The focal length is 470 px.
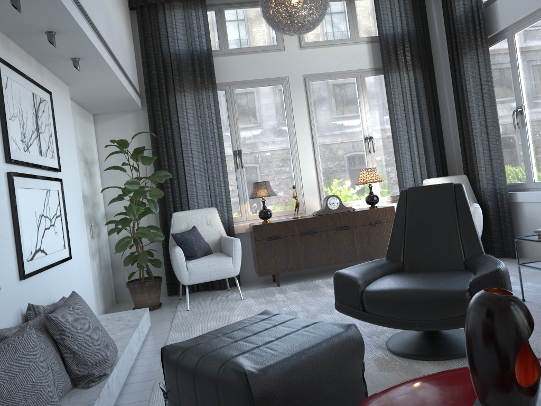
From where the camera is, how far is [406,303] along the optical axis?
2.21 m

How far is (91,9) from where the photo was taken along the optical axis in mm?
2805

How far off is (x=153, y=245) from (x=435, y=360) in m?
3.18

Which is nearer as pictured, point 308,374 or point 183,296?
point 308,374

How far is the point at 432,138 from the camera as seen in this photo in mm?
4996

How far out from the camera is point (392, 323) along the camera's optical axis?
7.40 feet

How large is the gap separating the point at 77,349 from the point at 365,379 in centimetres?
130

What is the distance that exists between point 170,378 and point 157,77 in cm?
352

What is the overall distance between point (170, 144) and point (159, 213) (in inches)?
27.3

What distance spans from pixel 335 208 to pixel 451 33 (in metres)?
2.19

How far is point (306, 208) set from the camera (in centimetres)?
493

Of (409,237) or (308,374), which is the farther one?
(409,237)

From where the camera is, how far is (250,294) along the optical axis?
4217mm

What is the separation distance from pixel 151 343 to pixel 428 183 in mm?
3174

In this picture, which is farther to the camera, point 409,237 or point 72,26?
point 409,237

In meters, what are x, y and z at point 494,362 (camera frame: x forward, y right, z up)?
(1.01, 0.48, -0.38)

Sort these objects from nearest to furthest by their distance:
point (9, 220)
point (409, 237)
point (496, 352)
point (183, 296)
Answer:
point (496, 352) < point (9, 220) < point (409, 237) < point (183, 296)

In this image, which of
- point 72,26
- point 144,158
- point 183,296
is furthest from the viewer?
point 183,296

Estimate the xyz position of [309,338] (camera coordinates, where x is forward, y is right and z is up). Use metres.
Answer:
(1.67, 0.14, -0.55)

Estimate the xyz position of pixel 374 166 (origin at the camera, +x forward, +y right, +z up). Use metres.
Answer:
(5.04, 1.12, 0.19)

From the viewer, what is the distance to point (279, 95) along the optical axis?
496 centimetres

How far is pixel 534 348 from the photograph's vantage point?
2.22 m

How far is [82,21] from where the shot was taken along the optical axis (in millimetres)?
2521
